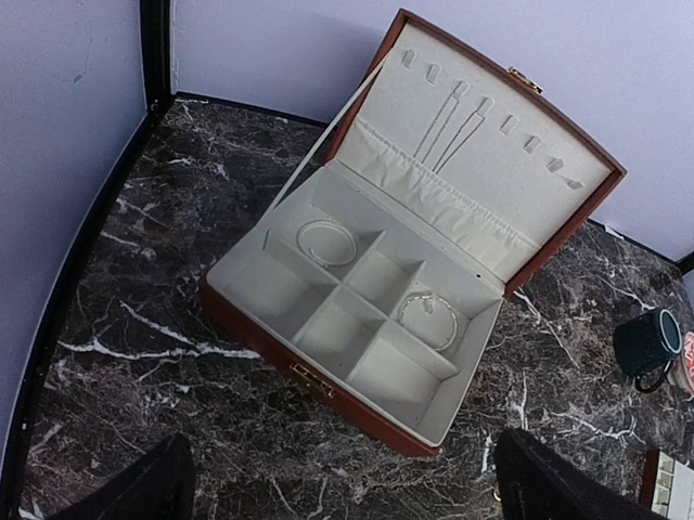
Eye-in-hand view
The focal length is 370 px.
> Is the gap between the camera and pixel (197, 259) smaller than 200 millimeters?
no
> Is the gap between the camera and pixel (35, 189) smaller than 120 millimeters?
no
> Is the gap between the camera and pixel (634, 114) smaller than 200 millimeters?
no
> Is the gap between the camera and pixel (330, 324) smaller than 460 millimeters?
yes
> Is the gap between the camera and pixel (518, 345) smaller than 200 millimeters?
no
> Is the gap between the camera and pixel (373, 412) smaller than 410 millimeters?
yes
